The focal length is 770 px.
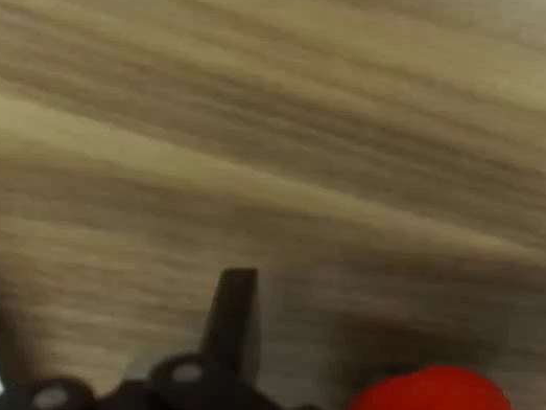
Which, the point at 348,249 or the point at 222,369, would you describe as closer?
the point at 222,369

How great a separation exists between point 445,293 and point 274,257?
1.68 inches

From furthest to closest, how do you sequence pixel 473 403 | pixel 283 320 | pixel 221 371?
pixel 283 320 → pixel 473 403 → pixel 221 371

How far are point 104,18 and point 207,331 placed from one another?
0.073m

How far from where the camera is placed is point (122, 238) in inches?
7.07

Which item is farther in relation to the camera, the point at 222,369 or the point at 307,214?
the point at 307,214

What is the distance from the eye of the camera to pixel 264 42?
0.164m

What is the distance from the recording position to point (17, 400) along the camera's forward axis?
108mm

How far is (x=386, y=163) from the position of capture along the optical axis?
173 millimetres

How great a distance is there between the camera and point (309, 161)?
17.3 cm

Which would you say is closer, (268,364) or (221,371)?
(221,371)

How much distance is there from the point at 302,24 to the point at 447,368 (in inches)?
3.29

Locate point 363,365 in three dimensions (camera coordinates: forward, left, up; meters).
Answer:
(0.191, -0.023, -0.040)

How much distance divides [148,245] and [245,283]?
0.131 feet

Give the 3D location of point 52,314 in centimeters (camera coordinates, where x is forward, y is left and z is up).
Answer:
(18.6, 5.2, -2.6)

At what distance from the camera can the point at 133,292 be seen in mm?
184

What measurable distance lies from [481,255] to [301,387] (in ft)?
0.183

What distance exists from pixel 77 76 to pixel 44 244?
0.040 meters

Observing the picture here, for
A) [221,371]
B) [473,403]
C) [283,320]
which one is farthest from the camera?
[283,320]

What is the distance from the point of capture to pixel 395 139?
171mm

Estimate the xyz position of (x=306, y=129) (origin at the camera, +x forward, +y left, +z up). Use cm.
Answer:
(17.1, -0.8, 1.7)

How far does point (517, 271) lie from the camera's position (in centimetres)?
18.3

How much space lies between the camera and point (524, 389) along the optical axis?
194mm
